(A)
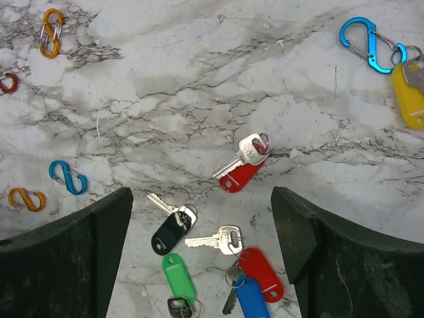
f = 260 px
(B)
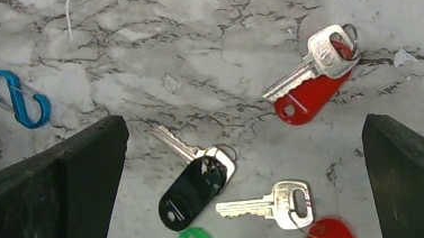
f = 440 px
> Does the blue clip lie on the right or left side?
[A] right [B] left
[B] left
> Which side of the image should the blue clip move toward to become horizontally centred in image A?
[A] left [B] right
[B] right
